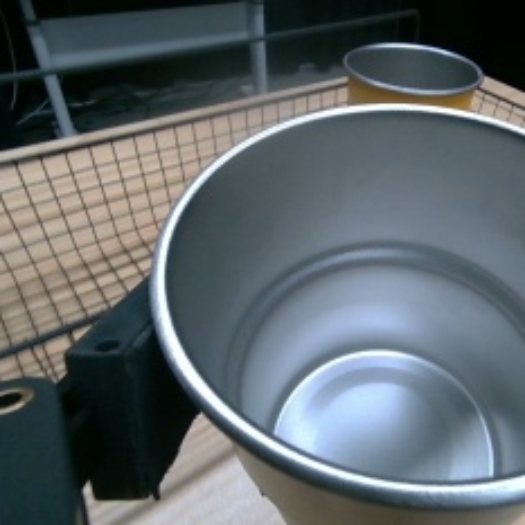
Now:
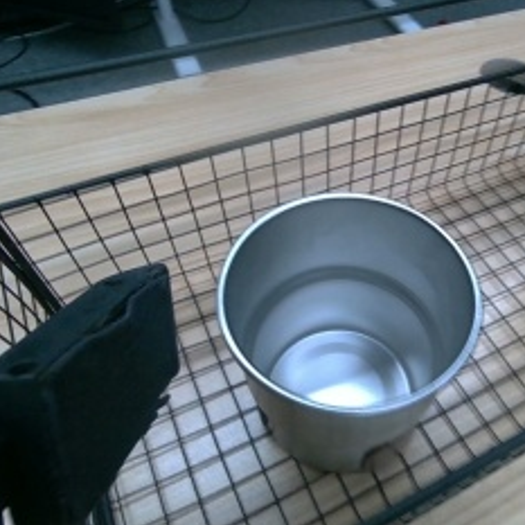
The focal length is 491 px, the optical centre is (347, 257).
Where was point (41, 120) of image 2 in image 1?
out of view
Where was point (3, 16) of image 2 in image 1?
out of view
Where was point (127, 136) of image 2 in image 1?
[6, 179]
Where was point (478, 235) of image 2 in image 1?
hidden
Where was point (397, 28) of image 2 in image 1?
hidden
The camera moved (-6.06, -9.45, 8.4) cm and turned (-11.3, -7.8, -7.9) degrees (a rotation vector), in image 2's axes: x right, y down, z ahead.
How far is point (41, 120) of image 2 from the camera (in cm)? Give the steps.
Match in image 1: out of view, so can't triangulate
Depth ≈ 31.4 cm
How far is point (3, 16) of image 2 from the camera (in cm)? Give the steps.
Match in image 1: out of view, so can't triangulate
Depth ≈ 158.2 cm
